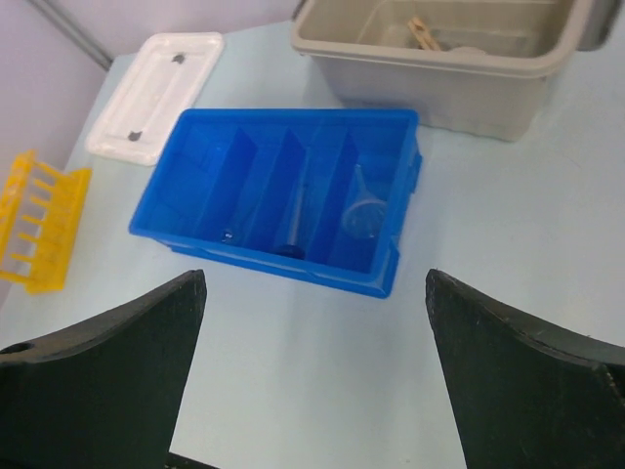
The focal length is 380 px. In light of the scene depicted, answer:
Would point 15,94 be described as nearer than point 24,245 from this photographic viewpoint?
No

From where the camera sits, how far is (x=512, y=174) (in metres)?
0.43

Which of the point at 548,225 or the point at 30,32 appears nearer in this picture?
the point at 548,225

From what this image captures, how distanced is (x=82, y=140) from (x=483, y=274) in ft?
2.59

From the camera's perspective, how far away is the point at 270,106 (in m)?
0.61

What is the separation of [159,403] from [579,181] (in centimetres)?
44.5

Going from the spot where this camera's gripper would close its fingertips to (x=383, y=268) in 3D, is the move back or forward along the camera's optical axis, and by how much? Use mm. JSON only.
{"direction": "forward", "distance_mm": 209}

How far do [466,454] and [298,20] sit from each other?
0.46 meters

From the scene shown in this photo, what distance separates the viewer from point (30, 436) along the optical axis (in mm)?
63

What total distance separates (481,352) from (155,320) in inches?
3.49

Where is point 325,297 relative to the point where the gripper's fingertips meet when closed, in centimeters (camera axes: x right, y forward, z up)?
(1.2, 30.2, -5.4)

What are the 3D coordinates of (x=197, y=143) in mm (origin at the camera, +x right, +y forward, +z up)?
(-180, 576, 142)

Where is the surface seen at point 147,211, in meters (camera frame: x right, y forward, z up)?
(-0.228, 0.513, 0.035)

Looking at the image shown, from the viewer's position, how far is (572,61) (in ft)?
1.49

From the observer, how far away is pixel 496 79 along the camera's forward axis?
34.6 centimetres

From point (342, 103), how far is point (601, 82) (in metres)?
0.30

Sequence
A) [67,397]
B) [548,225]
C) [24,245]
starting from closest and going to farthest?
[67,397] < [548,225] < [24,245]

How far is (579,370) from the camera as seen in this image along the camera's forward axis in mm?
62

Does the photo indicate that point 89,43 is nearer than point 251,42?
No

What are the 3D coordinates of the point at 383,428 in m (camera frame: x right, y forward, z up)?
(0.066, 0.376, -0.189)

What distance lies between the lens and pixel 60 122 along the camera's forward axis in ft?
2.63

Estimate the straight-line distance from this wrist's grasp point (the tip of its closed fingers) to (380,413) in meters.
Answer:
0.29

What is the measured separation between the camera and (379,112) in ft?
1.39

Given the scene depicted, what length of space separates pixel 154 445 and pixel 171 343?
0.091 feet

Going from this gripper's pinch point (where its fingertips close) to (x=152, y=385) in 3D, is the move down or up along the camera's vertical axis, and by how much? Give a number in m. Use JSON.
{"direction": "down", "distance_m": 0.024}

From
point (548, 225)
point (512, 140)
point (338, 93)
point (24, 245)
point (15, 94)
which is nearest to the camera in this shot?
point (548, 225)

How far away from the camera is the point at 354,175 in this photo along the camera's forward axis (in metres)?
0.49
